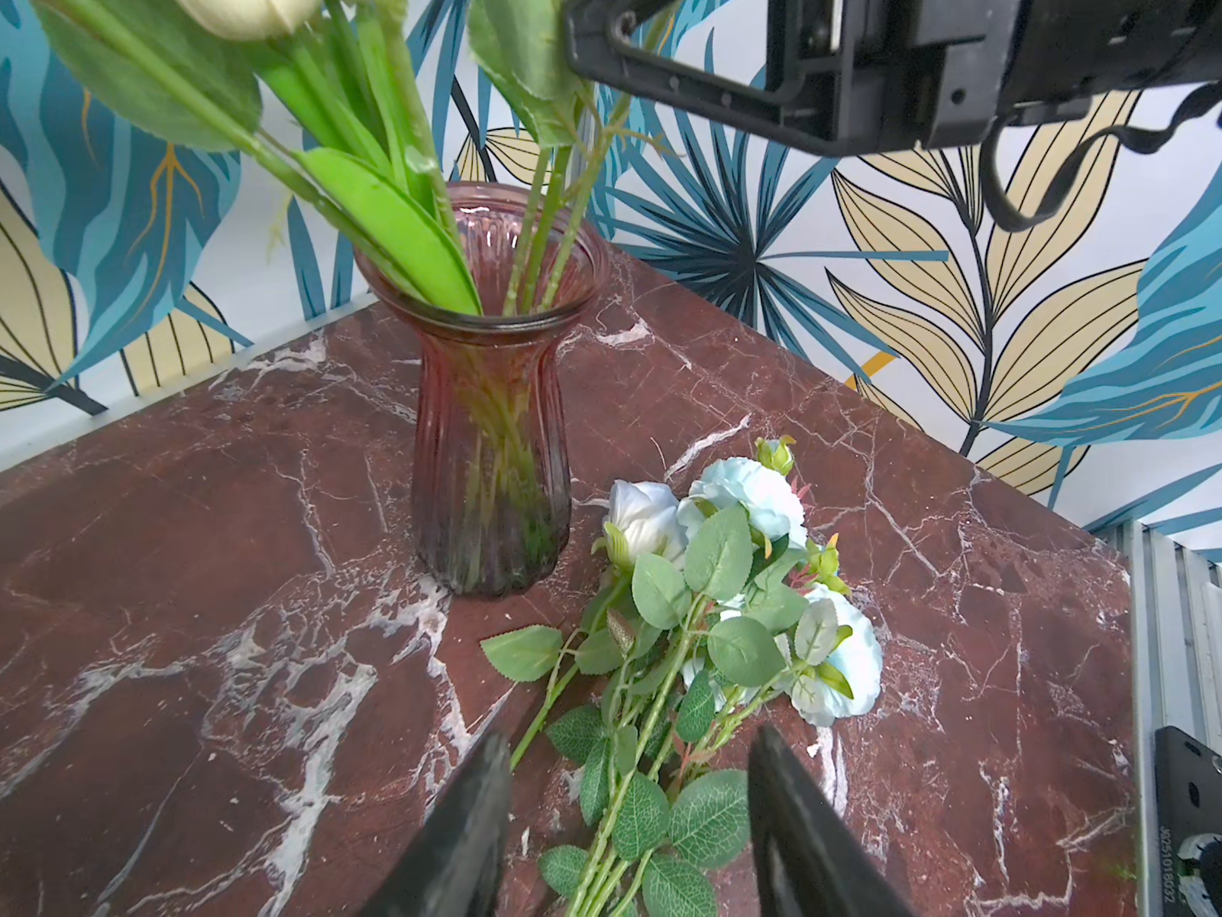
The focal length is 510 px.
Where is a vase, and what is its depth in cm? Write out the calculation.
Position in the image: (489, 475)
Endpoints: (436, 576), (494, 184)
Apparent size = sqrt((494 - 436)**2 + (576 - 184)**2) = 396 px
Real size ~ 21.1 cm
Distance from the camera = focal length * real size / apparent size = 510 * 21.1 / 396 = 27.2 cm
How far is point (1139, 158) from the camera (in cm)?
38.5
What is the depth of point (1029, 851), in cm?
31.6
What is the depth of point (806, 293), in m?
0.592
